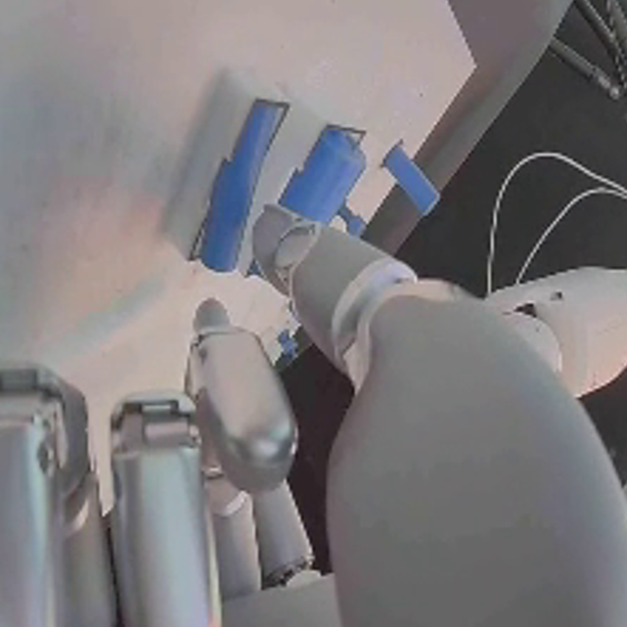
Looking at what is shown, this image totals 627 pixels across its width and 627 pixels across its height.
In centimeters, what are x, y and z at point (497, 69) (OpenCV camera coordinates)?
(20.5, -22.5, 37.6)

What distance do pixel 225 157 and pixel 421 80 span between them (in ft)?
0.552

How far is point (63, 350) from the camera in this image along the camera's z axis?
125mm

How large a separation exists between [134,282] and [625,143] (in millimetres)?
835

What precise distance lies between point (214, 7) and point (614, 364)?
17.99 inches

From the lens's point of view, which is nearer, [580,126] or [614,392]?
[580,126]

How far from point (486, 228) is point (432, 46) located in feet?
1.924

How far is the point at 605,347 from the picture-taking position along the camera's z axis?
34.2 cm

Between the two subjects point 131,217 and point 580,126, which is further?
point 580,126

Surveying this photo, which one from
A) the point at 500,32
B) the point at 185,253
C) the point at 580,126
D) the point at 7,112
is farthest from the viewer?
the point at 580,126

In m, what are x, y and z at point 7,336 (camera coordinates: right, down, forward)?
(-0.093, 0.004, 0.095)

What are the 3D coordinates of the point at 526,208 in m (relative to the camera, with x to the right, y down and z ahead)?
(0.418, -0.173, 0.684)

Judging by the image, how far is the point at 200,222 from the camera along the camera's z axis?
13.0 centimetres

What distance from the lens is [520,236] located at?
700 mm

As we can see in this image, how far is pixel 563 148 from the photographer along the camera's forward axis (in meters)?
0.632

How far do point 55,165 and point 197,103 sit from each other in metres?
0.044

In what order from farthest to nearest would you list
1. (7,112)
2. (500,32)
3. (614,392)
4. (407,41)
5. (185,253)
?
(614,392), (500,32), (407,41), (185,253), (7,112)

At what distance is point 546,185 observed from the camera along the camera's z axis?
0.660 metres

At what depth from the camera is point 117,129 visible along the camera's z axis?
8.8 centimetres

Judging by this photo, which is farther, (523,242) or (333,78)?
(523,242)

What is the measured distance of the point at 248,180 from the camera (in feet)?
0.393

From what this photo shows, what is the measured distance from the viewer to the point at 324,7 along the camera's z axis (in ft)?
0.385

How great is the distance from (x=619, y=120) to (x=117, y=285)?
2.762 ft
